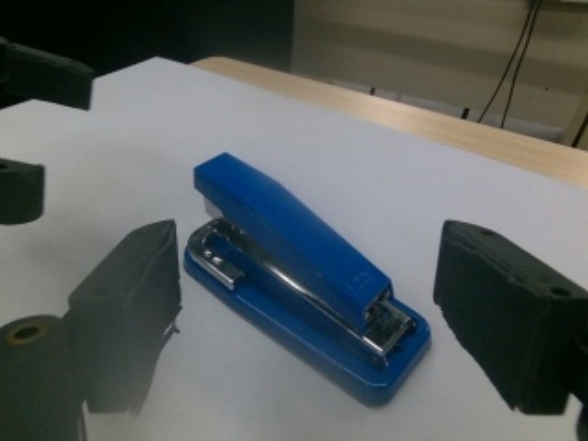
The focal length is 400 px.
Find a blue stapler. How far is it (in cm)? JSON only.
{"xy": [271, 260], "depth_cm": 19.8}
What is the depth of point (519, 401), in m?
0.07
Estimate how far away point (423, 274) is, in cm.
21.8
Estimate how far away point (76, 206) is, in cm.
28.3
